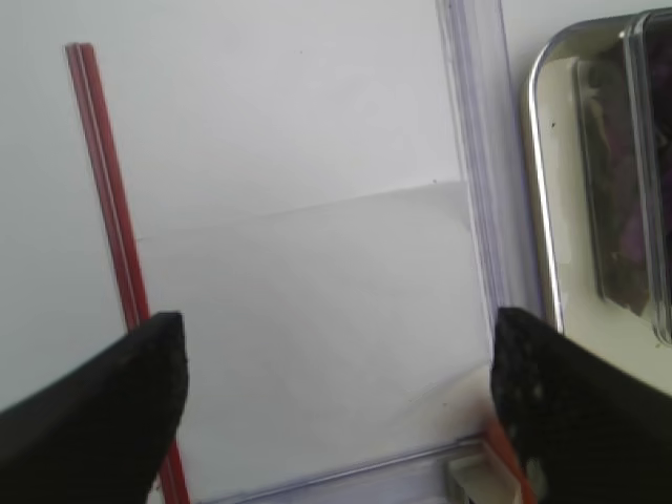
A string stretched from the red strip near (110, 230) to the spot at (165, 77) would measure 2.8 inches.
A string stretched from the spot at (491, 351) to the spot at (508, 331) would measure 6.0 inches.
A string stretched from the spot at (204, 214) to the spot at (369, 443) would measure 5.3 inches.
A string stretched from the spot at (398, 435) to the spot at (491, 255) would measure 3.9 inches.
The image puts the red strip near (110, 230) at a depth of 8.9 inches.
